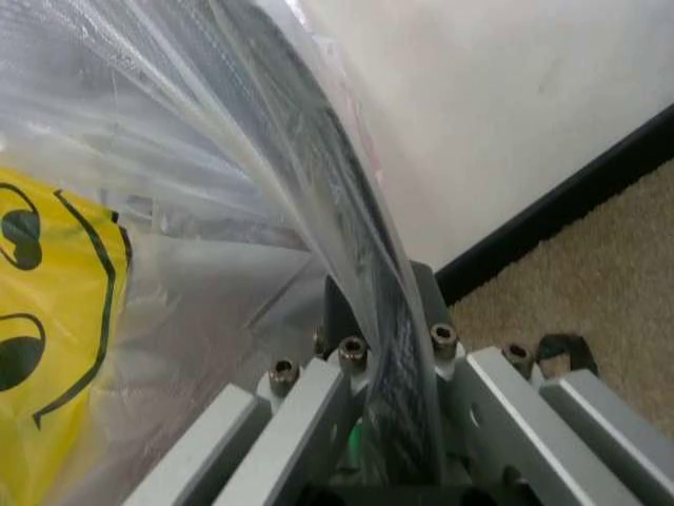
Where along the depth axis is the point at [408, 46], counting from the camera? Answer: 342 millimetres from the camera.
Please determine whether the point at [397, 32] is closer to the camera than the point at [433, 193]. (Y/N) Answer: Y
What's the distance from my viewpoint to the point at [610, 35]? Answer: Roughly 347 millimetres.
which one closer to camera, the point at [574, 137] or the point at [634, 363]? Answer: The point at [634, 363] is nearer the lens.
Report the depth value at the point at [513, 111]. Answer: Estimated at 376 millimetres.
